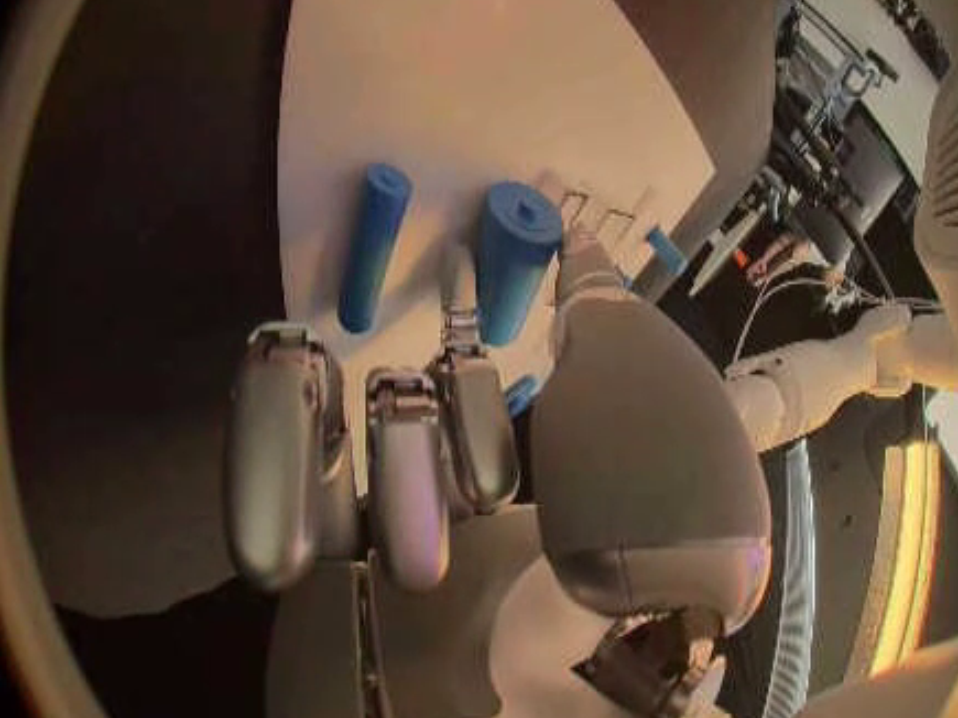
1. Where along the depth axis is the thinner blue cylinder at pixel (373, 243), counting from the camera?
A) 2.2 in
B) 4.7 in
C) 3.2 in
C
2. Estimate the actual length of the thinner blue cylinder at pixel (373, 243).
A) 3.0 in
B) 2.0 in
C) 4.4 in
B
